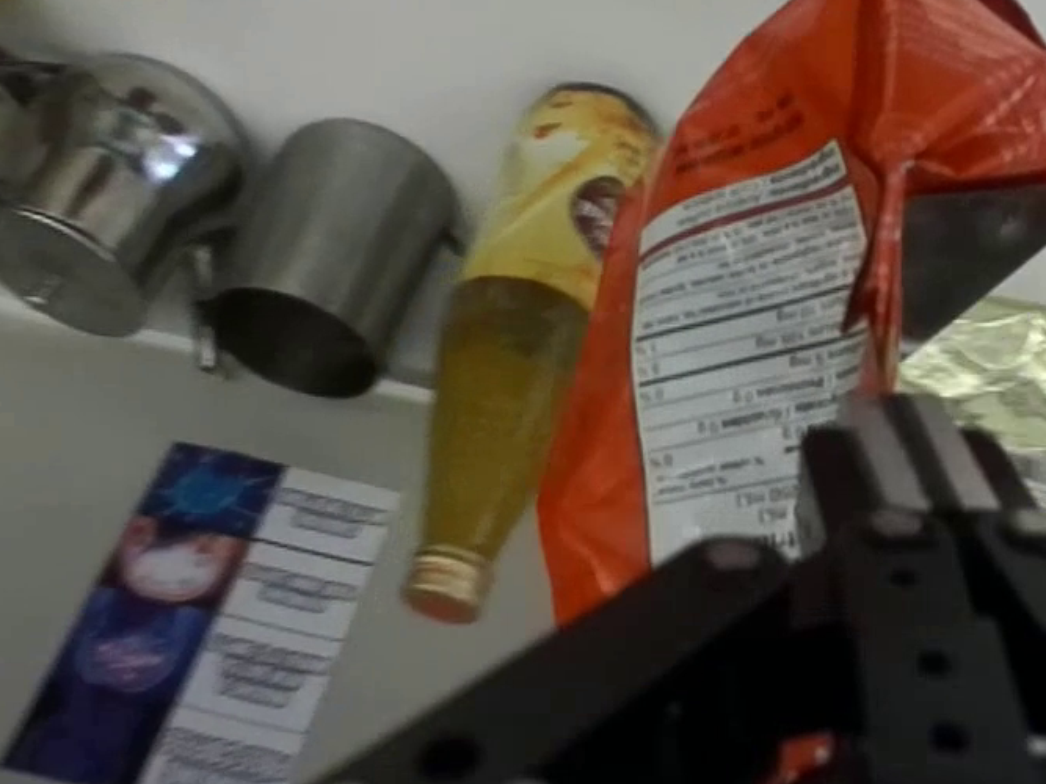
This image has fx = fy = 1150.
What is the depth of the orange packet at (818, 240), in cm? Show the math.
Actual size ≈ 12.7 cm
Edge pixels: (544, 559), (1019, 7)
Size in the image = √((1019 − 544)² + (559 − 7)²) = 728 px
Depth = focal length × actual size ÷ size in the image = 1150 × 12.7 ÷ 728 = 20.1 cm
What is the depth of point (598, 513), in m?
0.199
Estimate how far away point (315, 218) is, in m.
0.589
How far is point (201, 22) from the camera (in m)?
0.607
